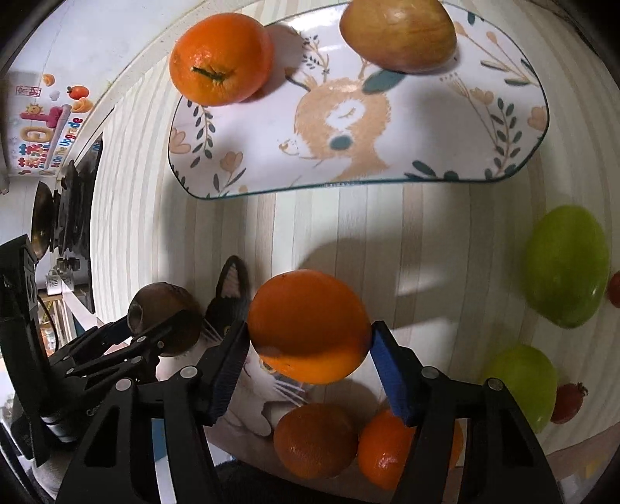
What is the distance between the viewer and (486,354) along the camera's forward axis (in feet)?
0.35

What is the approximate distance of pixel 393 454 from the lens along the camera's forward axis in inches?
3.47

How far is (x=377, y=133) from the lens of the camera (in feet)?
0.39

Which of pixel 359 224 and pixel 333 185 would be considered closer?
pixel 333 185

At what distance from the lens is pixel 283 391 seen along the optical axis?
6.43 inches

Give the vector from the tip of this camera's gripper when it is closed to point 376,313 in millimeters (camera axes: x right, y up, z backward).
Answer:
(38, 8, -5)

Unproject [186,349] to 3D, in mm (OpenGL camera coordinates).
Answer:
(-94, -67, -161)

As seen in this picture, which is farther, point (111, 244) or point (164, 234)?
point (111, 244)

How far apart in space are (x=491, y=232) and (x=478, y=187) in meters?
0.03

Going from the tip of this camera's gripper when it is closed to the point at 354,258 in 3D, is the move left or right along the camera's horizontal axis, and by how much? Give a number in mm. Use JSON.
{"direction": "right", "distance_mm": 25}

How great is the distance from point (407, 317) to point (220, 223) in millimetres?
148

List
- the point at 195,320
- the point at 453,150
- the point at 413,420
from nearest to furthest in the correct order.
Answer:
the point at 413,420 → the point at 453,150 → the point at 195,320

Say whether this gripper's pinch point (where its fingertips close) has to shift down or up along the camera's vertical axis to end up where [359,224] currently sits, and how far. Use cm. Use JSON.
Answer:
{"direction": "up", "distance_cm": 5.9}

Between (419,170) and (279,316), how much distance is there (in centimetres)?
9.1

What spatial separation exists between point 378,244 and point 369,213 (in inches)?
0.72

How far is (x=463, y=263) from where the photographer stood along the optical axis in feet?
0.37

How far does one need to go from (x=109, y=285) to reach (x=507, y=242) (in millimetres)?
476

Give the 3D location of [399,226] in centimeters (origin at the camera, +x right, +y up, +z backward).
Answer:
(5.1, 2.1, -12.6)

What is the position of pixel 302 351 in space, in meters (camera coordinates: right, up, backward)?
(-0.002, -0.035, -0.093)

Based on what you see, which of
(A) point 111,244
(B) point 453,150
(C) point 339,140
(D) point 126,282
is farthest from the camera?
(A) point 111,244

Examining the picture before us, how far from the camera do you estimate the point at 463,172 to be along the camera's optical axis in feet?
0.29

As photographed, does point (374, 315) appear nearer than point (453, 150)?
No

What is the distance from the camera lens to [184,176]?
0.15m

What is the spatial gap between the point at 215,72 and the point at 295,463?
233 millimetres

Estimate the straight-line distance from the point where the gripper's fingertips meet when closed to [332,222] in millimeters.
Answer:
64

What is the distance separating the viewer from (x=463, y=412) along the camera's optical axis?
56 millimetres

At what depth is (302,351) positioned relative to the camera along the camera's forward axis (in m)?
0.09
